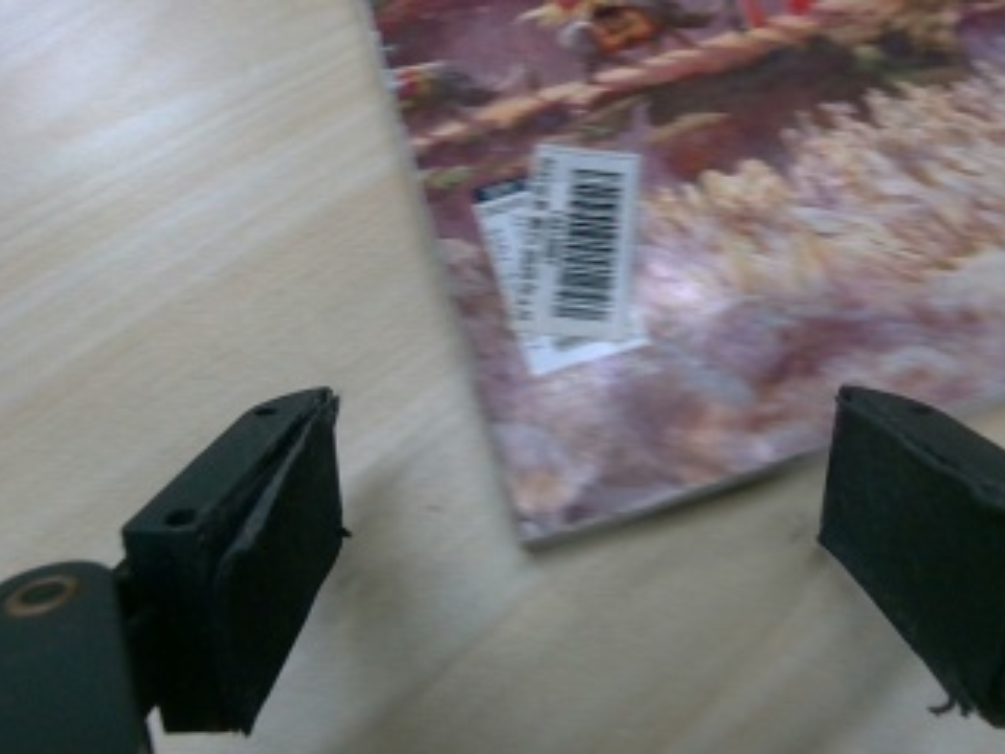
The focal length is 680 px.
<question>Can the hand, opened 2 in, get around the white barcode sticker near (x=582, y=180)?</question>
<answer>yes</answer>
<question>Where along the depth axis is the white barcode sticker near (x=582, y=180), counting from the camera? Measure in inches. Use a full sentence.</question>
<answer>The z-distance from the camera to the white barcode sticker near (x=582, y=180) is 5.2 in.</answer>
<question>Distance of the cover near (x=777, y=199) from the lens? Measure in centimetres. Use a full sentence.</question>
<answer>The distance between the lens and the cover near (x=777, y=199) is 12.4 cm.</answer>
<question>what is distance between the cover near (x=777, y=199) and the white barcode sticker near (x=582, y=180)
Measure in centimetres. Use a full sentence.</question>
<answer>The distance from the cover near (x=777, y=199) to the white barcode sticker near (x=582, y=180) is 3.6 cm.</answer>
